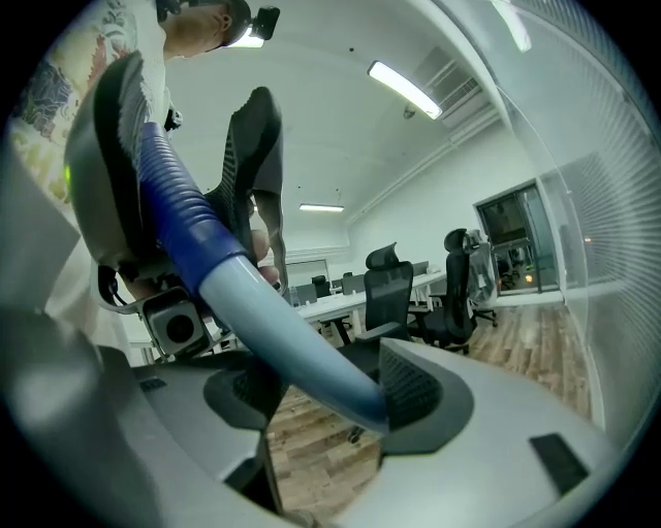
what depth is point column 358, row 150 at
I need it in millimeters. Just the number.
3073
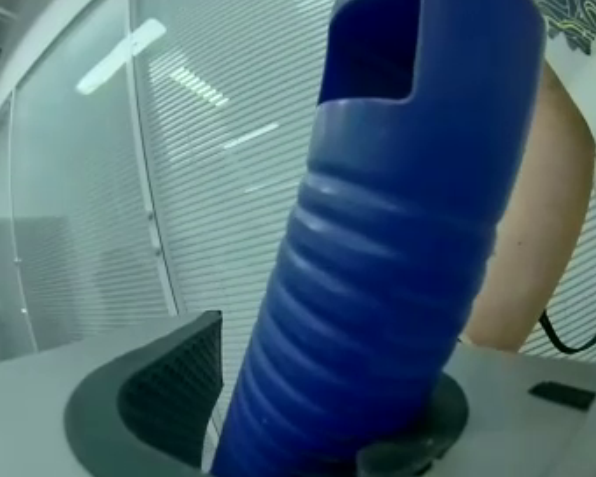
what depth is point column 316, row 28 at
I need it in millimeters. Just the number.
627
